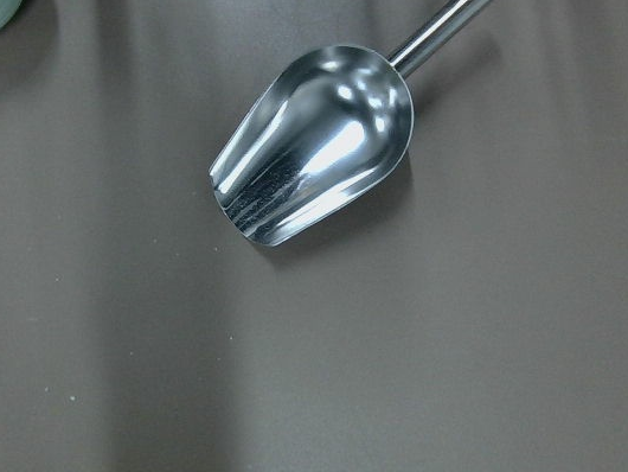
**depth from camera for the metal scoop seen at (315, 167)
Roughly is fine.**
Roughly 36 cm.

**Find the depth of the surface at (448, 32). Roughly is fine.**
Roughly 34 cm.

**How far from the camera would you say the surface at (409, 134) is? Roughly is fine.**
Roughly 34 cm.

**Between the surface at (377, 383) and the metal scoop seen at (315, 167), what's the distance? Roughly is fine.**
Roughly 15 cm.

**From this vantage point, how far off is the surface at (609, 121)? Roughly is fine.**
Roughly 39 cm.

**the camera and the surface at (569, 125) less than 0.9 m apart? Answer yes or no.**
Yes.

